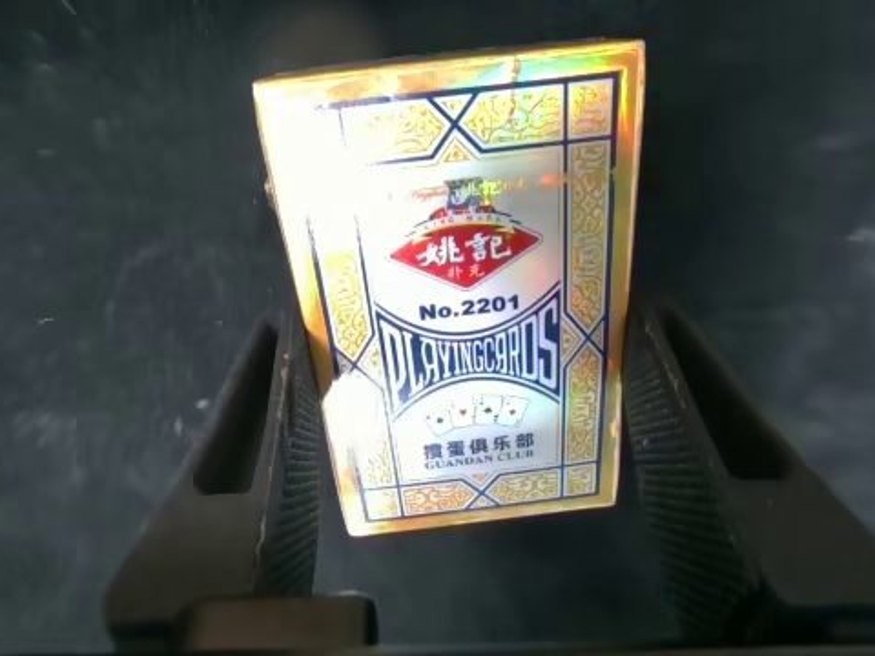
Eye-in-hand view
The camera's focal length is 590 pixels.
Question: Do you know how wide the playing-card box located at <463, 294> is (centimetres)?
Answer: 5.7 centimetres

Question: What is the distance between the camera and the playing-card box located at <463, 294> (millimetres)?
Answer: 102 millimetres

